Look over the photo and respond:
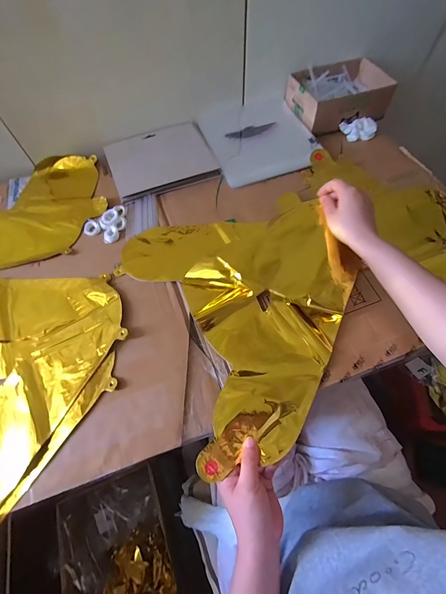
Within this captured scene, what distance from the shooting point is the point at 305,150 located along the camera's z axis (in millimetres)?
561

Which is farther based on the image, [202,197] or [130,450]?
[202,197]

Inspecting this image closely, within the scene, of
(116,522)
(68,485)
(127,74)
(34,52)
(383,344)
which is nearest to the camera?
(68,485)

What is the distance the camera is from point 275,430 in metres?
0.349

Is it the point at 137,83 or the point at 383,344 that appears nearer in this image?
the point at 383,344

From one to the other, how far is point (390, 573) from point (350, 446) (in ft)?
0.753

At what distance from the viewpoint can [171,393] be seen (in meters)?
0.362

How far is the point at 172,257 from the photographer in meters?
0.460

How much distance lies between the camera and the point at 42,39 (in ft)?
1.677

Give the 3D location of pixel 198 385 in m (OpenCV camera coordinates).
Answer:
(-0.033, 0.118, 0.372)

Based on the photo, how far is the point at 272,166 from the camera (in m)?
0.580

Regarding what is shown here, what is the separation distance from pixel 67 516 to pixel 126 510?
0.139m

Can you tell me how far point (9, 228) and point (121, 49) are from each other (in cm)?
41.7

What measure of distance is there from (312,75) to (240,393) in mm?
677

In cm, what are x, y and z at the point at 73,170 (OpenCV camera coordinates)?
(-30.4, -25.8, 56.9)

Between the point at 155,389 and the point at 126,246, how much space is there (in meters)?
0.242

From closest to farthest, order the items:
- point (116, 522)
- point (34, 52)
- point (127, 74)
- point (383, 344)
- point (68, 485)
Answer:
point (68, 485), point (383, 344), point (34, 52), point (127, 74), point (116, 522)

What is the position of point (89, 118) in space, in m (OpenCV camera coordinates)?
(-0.297, -0.397, 0.618)

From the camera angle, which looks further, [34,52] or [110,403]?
[34,52]

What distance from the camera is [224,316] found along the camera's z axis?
16.18 inches

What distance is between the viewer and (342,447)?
0.461 meters

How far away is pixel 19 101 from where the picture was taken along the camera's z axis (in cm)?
54.1

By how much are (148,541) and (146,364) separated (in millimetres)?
561
